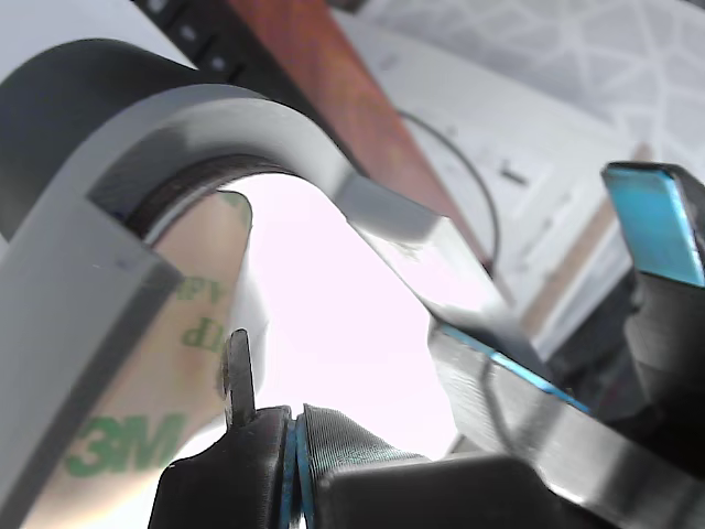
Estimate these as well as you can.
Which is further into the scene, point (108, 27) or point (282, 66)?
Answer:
Point (282, 66)
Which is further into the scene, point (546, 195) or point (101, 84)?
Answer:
Point (546, 195)
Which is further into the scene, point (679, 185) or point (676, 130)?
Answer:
Point (676, 130)
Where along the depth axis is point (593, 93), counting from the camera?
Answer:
2001mm
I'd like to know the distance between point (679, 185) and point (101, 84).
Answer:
121mm
